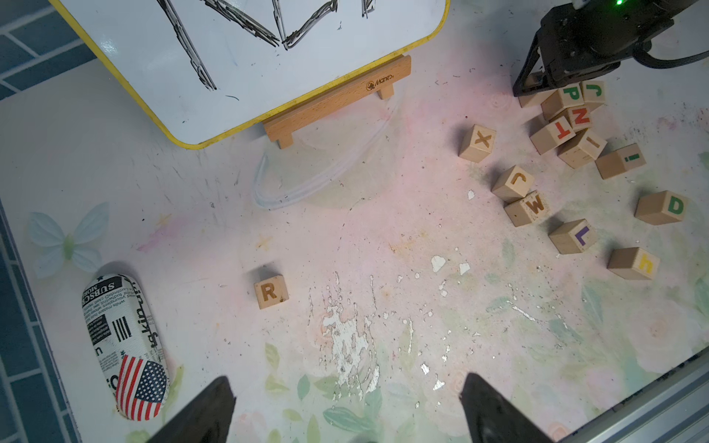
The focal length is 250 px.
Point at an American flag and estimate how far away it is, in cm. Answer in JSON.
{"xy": [141, 377], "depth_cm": 27.4}
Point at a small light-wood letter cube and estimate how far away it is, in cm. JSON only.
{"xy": [271, 292], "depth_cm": 28.9}
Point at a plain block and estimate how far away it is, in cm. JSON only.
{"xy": [513, 185], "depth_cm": 30.9}
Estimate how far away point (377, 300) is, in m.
0.319
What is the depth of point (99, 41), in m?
0.196
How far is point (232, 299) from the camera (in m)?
0.316
